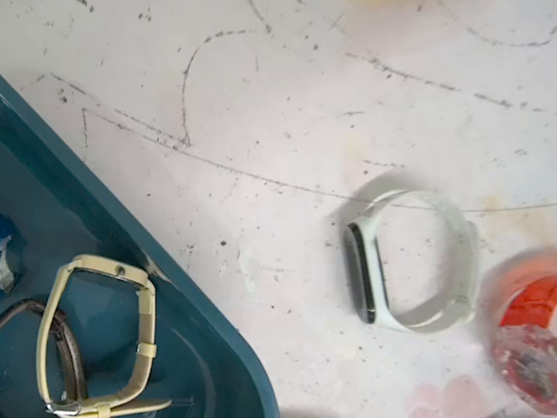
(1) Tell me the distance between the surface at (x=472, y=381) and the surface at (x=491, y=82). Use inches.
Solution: 5.8in
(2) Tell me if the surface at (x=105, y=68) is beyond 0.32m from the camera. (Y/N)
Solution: N
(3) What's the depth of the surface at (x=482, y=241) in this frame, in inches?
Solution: 11.1in
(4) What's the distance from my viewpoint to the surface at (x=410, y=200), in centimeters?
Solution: 27.3cm
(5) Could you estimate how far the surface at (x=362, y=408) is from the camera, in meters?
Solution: 0.254m
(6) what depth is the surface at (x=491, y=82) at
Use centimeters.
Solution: 29.2cm
